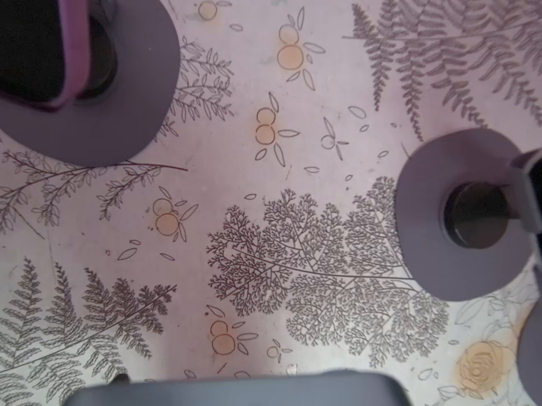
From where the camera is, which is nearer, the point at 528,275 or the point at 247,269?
the point at 247,269

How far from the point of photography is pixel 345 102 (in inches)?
5.85

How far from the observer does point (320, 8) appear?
0.15m

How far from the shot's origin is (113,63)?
119 mm

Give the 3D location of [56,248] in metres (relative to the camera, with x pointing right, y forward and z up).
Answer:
(-0.096, 0.111, -0.019)

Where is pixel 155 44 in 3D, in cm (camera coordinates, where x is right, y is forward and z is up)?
(-5.3, 12.7, 6.7)

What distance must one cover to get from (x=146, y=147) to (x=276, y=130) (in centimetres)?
6.2

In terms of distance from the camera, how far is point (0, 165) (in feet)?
0.35

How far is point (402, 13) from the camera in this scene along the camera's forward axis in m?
0.16

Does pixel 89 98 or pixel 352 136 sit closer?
pixel 89 98

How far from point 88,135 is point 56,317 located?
7.8cm

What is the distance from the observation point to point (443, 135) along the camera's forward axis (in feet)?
0.53

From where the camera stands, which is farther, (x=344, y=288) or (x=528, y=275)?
(x=528, y=275)

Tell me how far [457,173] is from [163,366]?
0.17 m

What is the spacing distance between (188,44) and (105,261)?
10.0cm

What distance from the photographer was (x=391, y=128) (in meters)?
0.15

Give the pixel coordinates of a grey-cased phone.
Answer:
[235, 392]

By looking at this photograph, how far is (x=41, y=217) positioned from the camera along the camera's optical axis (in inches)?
4.37
